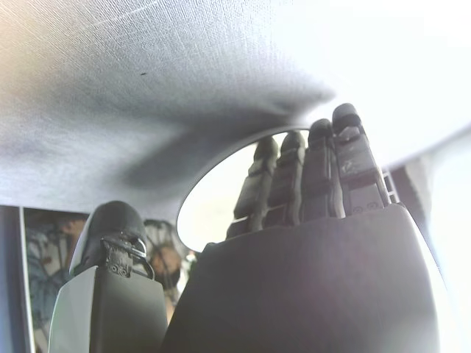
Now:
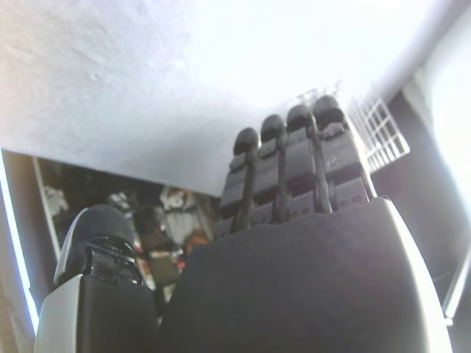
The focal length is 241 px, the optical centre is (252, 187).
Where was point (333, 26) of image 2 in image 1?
[373, 130]
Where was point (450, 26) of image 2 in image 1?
[467, 131]
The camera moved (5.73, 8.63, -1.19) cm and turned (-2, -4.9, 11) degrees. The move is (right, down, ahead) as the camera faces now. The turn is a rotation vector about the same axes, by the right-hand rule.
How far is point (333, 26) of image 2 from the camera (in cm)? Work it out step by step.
Match in image 1: (373, 130)
Lens distortion: small
Without the rotation = (373, 130) rotated by (2, 4.9, -11) degrees = (386, 93)
Disparity in y = 93 − 26 = 67 px
Pixels from centre = 93 − 187 = -94 px
Depth = (focal length × move down − pixels from centre × move ahead) / disparity = (241 × 8.63 − (-94) × (-1.19)) / 67 = (2079.83 − 111.86) / 67 = 1967.97 / 67 = 29.4 cm
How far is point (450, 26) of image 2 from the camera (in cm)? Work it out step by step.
Match in image 1: (467, 131)
Lens distortion: too large to triangulate
Estimated depth ≈ 40.4 cm
